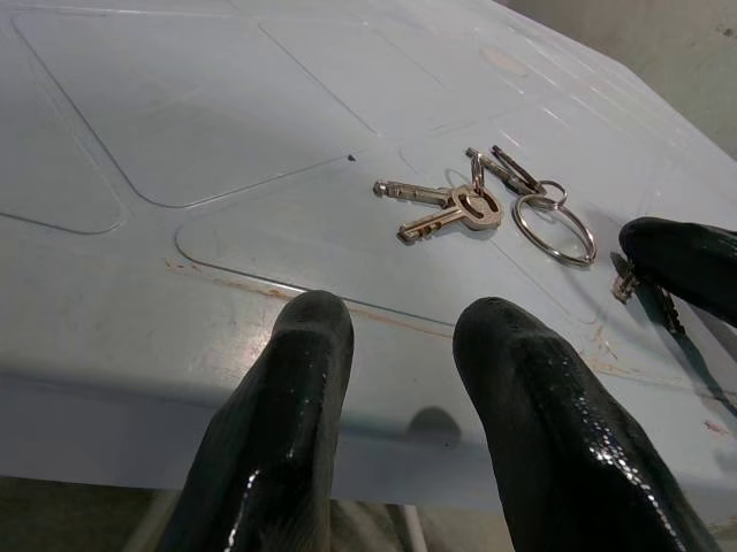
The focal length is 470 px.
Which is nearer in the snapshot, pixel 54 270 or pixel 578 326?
pixel 54 270

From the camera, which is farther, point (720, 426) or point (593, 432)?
point (720, 426)

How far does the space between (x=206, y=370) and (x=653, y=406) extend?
0.14 m

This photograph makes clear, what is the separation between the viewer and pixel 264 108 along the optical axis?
183 millimetres

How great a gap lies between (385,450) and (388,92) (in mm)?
202

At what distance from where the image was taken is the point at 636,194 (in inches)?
11.86

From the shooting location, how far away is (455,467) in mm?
116

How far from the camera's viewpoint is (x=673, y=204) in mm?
321

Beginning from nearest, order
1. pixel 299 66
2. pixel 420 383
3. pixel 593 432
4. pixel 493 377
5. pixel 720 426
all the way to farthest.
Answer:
pixel 593 432 < pixel 493 377 < pixel 420 383 < pixel 720 426 < pixel 299 66

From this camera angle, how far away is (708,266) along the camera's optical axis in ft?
0.59

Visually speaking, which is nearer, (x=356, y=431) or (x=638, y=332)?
(x=356, y=431)

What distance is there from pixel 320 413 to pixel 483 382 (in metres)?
0.04

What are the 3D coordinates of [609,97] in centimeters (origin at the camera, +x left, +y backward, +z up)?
(-27.6, -54.5, 21.0)

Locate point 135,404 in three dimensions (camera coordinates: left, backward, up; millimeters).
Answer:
(48, -92, -26)

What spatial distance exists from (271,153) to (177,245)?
0.06 metres

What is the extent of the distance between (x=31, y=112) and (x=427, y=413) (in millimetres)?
133

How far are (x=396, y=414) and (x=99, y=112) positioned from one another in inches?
4.89

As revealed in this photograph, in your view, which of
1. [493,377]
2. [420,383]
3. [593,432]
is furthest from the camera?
[420,383]

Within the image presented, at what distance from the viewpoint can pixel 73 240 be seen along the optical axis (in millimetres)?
103

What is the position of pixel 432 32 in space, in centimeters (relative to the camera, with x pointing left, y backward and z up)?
(-5.0, -40.6, 21.3)

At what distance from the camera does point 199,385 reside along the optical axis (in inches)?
3.66

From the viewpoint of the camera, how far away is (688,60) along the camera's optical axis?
946mm

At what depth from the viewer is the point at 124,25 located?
18.4 centimetres
